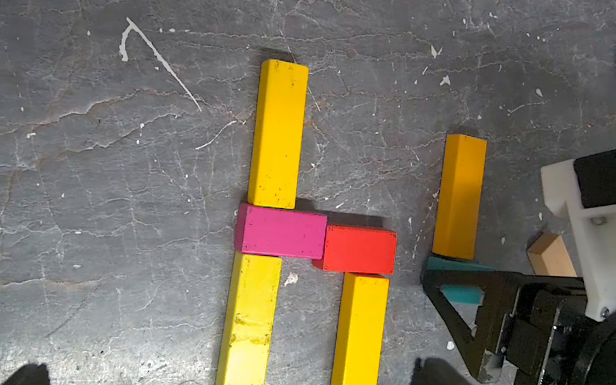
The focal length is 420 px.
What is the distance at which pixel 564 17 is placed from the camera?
0.433 m

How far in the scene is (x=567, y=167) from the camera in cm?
29.9

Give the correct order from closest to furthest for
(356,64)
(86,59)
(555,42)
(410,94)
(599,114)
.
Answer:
(86,59), (356,64), (410,94), (555,42), (599,114)

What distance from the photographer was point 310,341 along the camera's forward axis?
0.316 meters

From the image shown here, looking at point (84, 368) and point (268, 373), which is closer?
point (84, 368)

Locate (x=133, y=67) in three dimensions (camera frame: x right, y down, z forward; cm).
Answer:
(-10.7, -7.2, 24.1)

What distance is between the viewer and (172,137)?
0.839 ft

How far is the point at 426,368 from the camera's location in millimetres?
100

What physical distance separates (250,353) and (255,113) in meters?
0.146

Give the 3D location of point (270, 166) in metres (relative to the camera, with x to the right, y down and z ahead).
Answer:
(-0.026, -0.016, 0.275)

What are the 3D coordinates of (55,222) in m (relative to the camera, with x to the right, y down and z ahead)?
(-0.146, 0.017, 0.225)

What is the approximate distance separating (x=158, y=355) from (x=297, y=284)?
0.340 ft

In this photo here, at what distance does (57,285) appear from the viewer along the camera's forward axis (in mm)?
229

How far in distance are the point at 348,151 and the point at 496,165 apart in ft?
0.498

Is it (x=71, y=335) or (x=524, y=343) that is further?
(x=524, y=343)

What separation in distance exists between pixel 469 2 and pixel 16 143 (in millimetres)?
359

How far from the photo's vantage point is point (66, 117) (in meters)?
0.224

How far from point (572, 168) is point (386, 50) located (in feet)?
0.457

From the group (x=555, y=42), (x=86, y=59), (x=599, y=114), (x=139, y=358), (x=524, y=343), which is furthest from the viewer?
(x=599, y=114)

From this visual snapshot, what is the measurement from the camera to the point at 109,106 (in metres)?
0.236

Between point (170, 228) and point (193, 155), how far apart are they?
4.6 cm

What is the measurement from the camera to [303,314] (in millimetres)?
312
